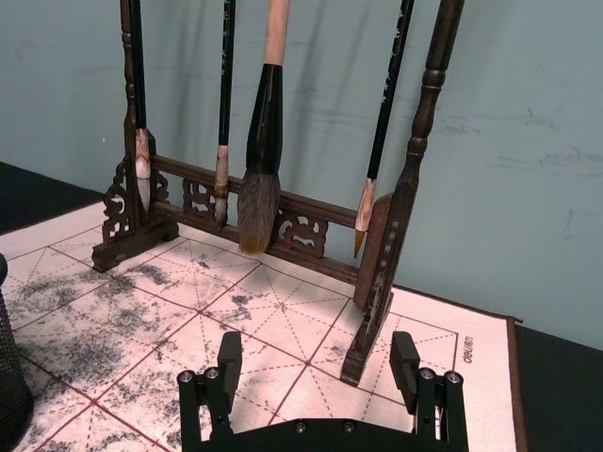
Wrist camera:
> What is the true 3D distance from the point at <556, 240> to the point at <102, 153>, in centimeters? No need to be exact.
55 centimetres
> i need the depth for the point at <281, 81>
Report lengths in centimeters. No need to be exact.
25 centimetres
> From the camera's point of view, which is nearer: the point at <289, 299> or the point at <147, 114>?
the point at <289, 299>
> Guess how far the point at <556, 240> is from the lens. Report lengths in centimeters. No need to be exact.
33 centimetres
> Could you check which is nearer to the camera, the point at <102, 153> or the point at <206, 92>?
the point at <206, 92>
> What depth would a depth sensor at the camera report for the point at <478, 218>, in centimeters? No need to be exact.
35 centimetres
